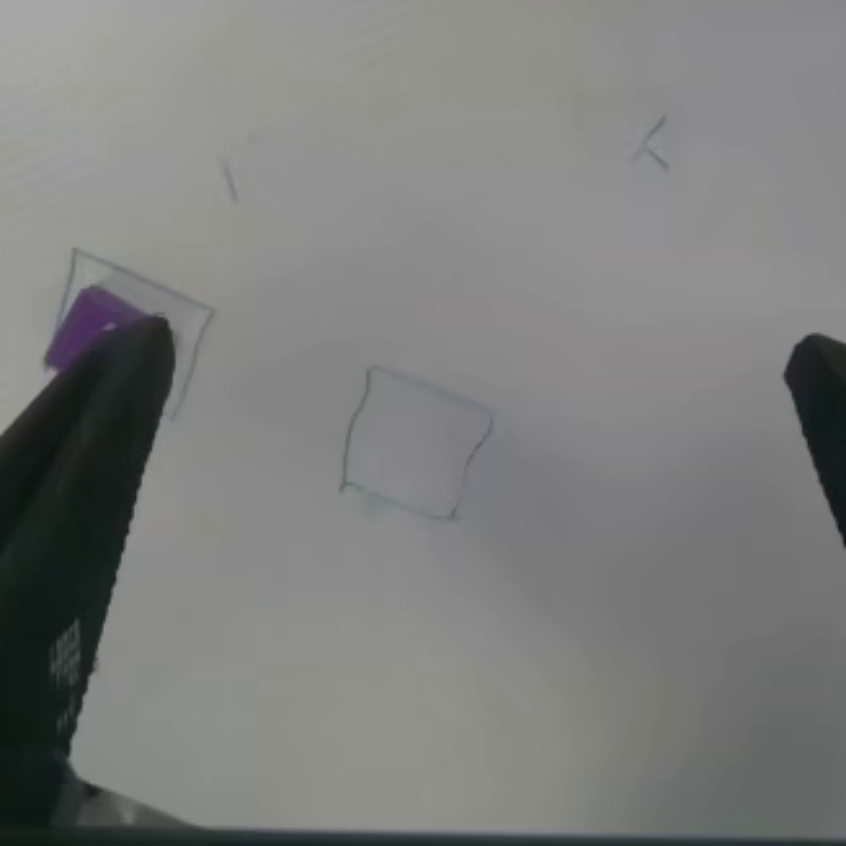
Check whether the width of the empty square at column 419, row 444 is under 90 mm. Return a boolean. true
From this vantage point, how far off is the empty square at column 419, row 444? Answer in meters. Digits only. 0.316
